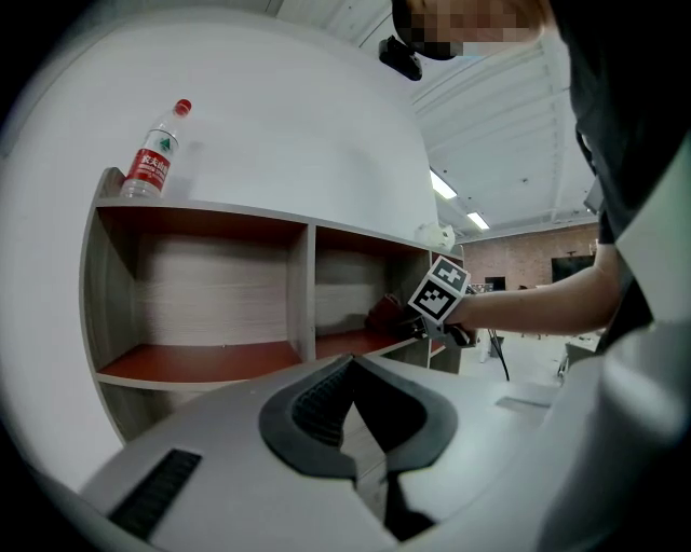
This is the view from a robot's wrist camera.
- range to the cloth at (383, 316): 36.0 centimetres
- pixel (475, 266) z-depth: 394.2 centimetres
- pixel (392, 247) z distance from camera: 37.2 centimetres
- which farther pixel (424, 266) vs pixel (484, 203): pixel (484, 203)
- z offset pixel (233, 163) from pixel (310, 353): 5.1 centimetres
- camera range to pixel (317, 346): 29.3 centimetres
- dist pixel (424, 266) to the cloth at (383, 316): 16.8 centimetres
